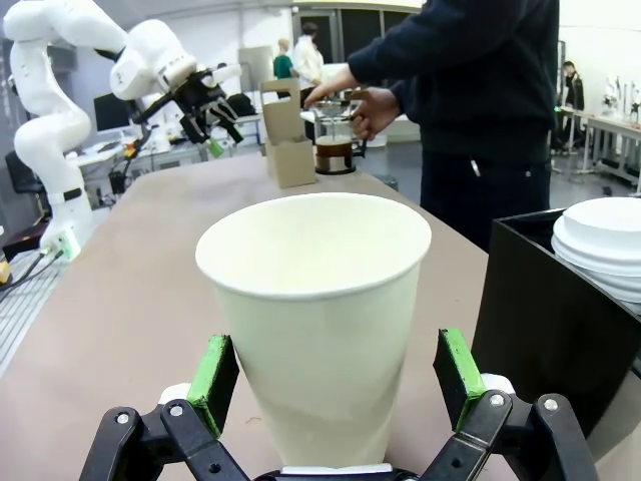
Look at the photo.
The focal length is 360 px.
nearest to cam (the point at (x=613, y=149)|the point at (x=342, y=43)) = The point at (x=613, y=149)
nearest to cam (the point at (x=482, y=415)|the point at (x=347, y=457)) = The point at (x=482, y=415)
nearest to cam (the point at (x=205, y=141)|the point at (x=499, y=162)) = The point at (x=499, y=162)
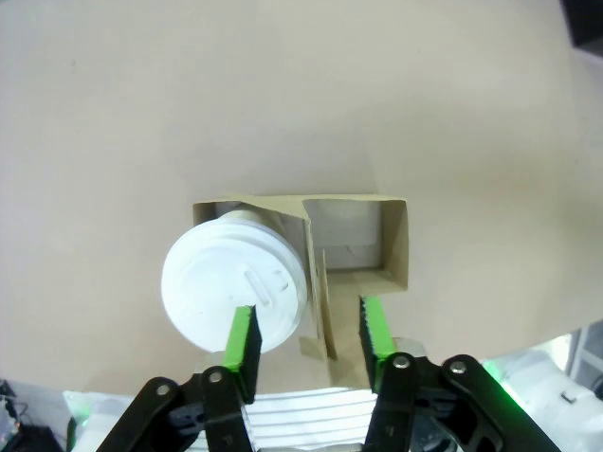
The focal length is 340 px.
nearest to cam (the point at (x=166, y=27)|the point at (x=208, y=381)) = The point at (x=208, y=381)
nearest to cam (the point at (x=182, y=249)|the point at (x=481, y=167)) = The point at (x=182, y=249)
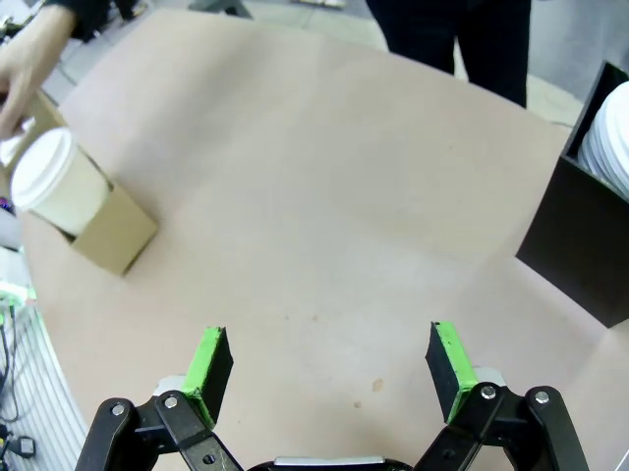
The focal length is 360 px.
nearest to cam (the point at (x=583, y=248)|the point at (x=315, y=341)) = The point at (x=583, y=248)
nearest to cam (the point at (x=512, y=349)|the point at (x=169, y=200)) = The point at (x=512, y=349)
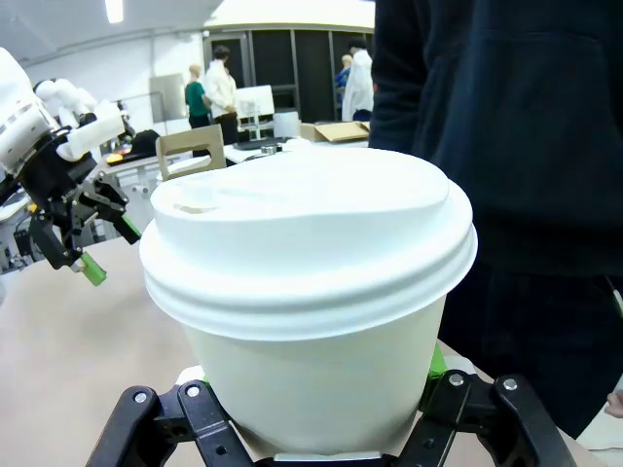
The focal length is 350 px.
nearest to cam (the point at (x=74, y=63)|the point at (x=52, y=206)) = The point at (x=52, y=206)
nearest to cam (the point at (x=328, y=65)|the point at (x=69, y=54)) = The point at (x=69, y=54)
